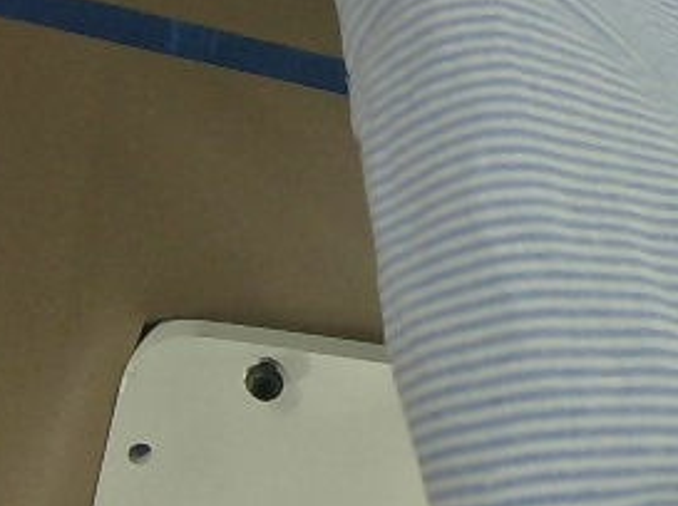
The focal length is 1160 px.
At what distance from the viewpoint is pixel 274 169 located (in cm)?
34.8

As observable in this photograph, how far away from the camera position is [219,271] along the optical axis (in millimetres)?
353

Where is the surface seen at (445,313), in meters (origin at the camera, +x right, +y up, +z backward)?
(0.015, -0.009, -0.162)

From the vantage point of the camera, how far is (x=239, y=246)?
1.157 ft

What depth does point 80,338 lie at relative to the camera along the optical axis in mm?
350

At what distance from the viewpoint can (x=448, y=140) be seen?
168 mm

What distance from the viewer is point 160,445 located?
355 mm

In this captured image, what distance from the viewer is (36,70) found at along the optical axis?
0.324 m

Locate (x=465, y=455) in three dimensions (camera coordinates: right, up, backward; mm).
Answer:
(17, -27, -158)

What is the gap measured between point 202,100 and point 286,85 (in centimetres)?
2.5

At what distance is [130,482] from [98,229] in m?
0.078

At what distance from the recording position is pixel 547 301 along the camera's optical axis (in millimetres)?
162

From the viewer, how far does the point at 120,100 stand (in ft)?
1.087

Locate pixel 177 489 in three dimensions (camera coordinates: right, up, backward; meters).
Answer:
(-0.048, -0.072, -0.360)

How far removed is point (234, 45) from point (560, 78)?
0.579 ft

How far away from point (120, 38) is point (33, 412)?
114 mm

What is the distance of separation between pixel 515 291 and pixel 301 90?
0.192 metres
